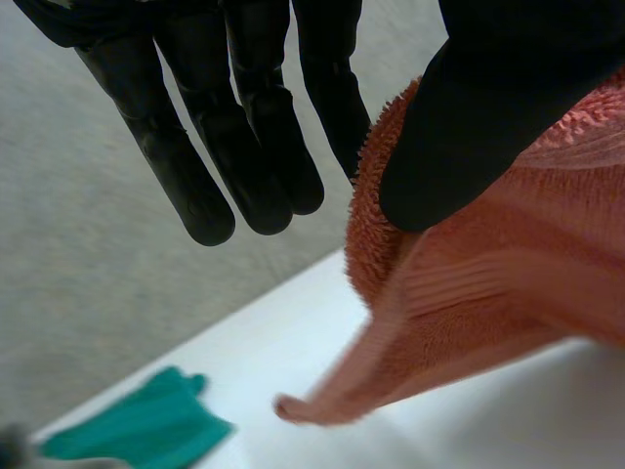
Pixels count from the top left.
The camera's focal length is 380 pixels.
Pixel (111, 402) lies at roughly 535 mm from the camera.
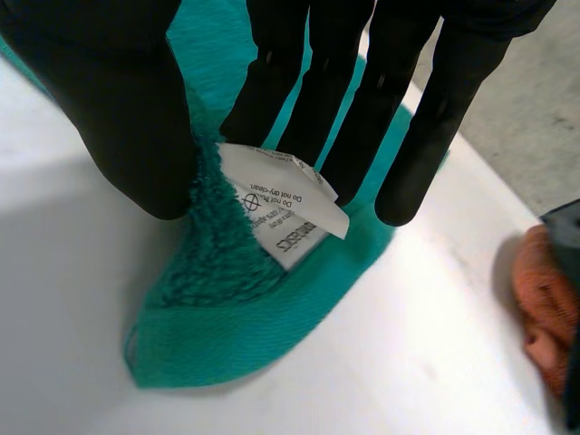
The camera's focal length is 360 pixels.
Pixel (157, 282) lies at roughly 107 mm from the camera.
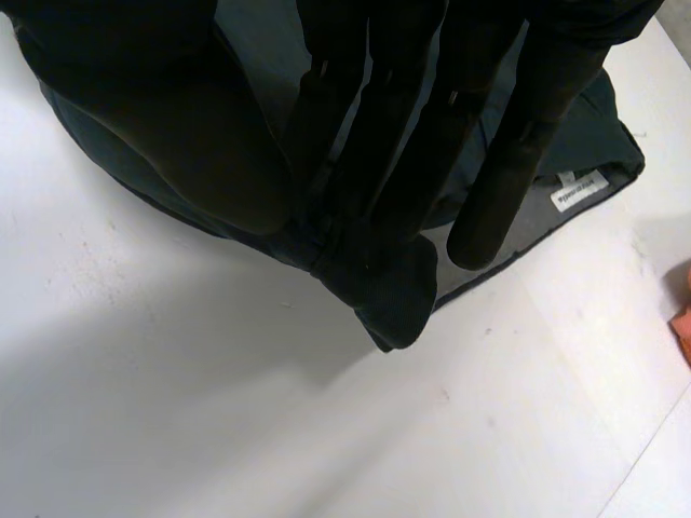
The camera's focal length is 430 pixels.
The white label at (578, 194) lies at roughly 367 mm from the camera.
